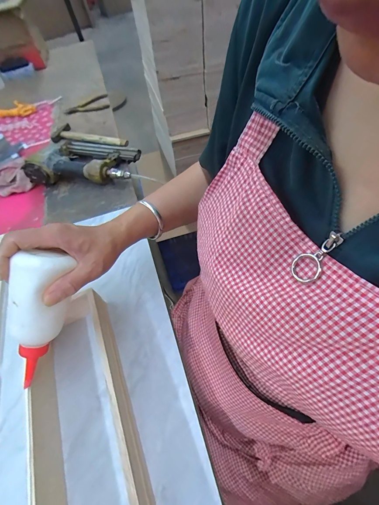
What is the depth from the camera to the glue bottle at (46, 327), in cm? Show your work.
Edge pixels: (37, 249), (28, 387)
Actual span parallel to the image plane ≈ 15.3 cm
Span in the image = √((37 - 28)² + (387 - 249)²) = 138 px
Focal length ≈ 250 px
Distance = focal length · actual span / span in the image = 250 · 15.3 / 138 = 27.7 cm
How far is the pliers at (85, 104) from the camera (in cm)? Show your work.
Edge pixels: (64, 111), (109, 100)
Actual span parallel to the image plane ≈ 15.4 cm
Span in the image = √((109 - 64)² + (111 - 100)²) = 46 px
Distance = focal length · actual span / span in the image = 250 · 15.4 / 46 = 83.7 cm
